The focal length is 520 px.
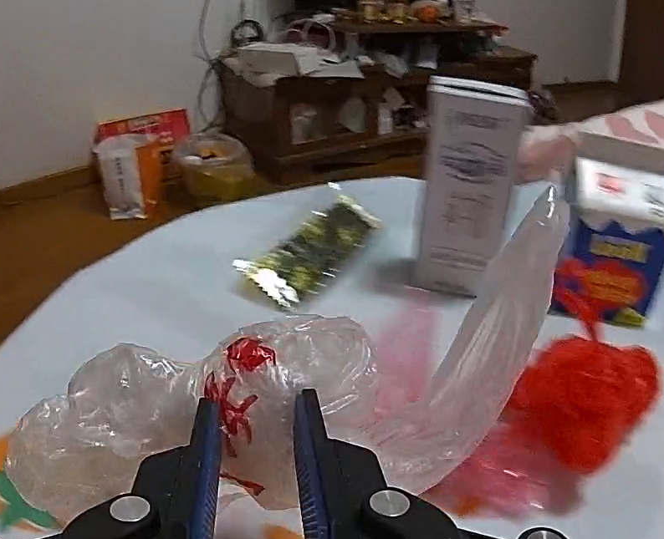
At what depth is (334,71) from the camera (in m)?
1.704

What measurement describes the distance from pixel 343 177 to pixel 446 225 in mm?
1604

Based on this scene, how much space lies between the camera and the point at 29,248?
1.482 meters

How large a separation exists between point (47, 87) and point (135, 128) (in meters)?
0.390

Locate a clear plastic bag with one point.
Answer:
(132, 410)

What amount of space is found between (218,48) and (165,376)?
6.768ft

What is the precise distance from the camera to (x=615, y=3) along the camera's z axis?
3.240 m

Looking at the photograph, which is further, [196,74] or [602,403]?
[196,74]

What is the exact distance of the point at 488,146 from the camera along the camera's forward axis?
0.909ft

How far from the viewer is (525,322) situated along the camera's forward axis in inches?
5.89

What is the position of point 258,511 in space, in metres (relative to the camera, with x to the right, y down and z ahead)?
(-0.028, 0.102, 0.199)

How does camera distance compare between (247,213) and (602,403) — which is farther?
(247,213)

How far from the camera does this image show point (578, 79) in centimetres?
337.8

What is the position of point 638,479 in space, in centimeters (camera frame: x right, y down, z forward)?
(15.6, 10.0, 20.7)

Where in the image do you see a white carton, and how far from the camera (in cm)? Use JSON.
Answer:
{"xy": [471, 185], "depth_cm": 29.2}

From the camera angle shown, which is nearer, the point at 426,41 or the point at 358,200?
the point at 358,200

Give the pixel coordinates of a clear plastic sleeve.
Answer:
[500,318]

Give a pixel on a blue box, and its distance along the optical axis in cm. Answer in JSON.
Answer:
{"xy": [613, 268], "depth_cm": 29.4}

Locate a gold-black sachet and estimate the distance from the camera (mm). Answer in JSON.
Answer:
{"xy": [312, 251], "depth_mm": 337}

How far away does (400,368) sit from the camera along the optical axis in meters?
0.270

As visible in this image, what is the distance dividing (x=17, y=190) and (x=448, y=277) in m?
1.925

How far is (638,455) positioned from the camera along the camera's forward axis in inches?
8.62
